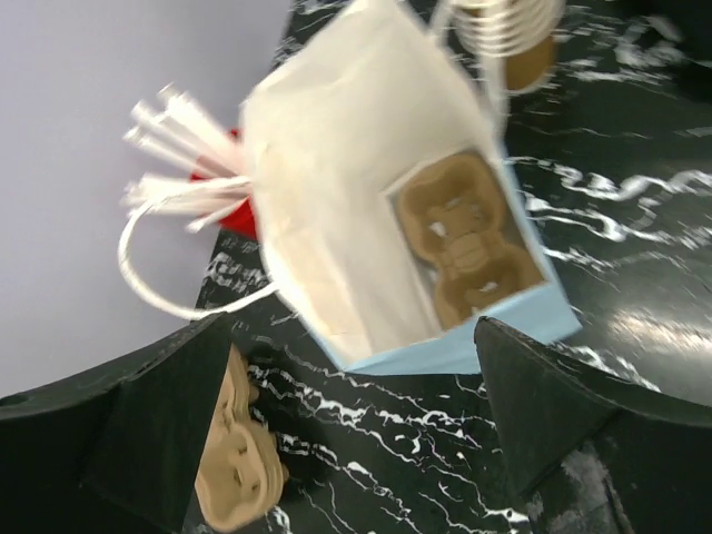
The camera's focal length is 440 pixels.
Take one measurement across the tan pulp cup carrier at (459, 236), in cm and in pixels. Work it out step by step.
Physical span ≈ 9.5 cm
Edges: (419, 256), (507, 215)
Span in the image = sqrt((507 - 419)^2 + (256 - 215)^2) = 97 px
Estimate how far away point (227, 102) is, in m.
0.638
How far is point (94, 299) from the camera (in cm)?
53.7
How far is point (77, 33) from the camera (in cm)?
46.0
